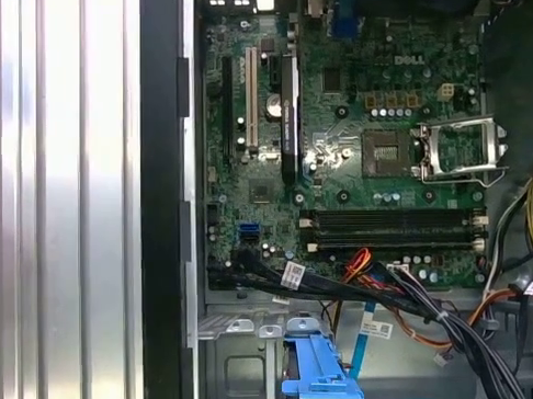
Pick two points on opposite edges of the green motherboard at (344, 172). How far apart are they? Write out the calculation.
Actual size: about 19.8 cm
Edge pixels: (344, 38), (344, 261)
Apparent size = 261 - 38 = 223 px
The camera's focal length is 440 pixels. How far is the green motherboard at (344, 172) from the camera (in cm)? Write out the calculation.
Distance = focal length * actual size / apparent size = 440 * 19.8 / 223 = 39.1 cm
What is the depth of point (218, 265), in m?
0.366
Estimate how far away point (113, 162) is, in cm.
39.7
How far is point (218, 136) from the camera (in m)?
0.378
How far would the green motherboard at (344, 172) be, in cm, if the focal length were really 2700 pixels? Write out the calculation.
Distance = focal length * actual size / apparent size = 2700 * 19.8 / 223 = 239.7 cm
